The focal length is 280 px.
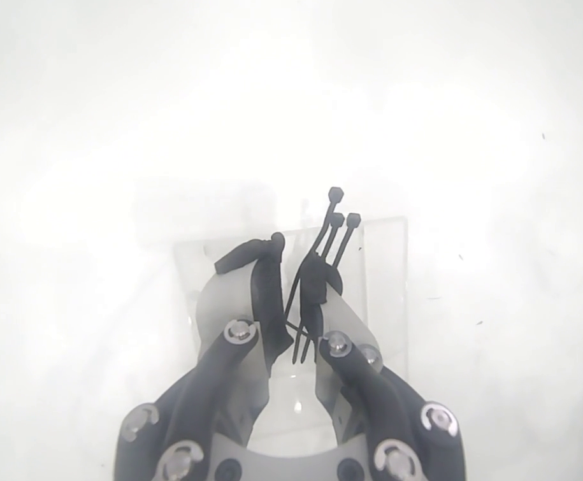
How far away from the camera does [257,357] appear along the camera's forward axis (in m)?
0.091

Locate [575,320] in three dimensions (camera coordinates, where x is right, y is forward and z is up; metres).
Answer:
(0.192, 0.184, -0.055)

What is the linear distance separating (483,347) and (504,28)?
18.0 centimetres

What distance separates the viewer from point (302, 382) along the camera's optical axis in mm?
165

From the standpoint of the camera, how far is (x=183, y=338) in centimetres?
15.4

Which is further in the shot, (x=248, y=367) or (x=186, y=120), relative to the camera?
(x=186, y=120)

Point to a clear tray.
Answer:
(387, 295)

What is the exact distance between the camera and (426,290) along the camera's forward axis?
0.168 metres

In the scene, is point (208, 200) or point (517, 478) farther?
point (517, 478)

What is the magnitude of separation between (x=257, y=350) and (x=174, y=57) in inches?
5.38

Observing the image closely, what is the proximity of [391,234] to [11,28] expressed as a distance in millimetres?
198

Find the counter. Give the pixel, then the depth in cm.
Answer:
(96,95), 14.0 cm

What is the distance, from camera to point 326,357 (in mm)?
83

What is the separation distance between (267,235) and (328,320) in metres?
0.067

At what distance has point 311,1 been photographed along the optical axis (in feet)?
0.478

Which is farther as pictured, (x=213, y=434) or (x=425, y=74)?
(x=425, y=74)

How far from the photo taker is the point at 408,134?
15.7 centimetres

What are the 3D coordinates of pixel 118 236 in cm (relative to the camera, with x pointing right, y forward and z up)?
(-8.7, 14.6, 0.1)

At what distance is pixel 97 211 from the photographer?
144 millimetres
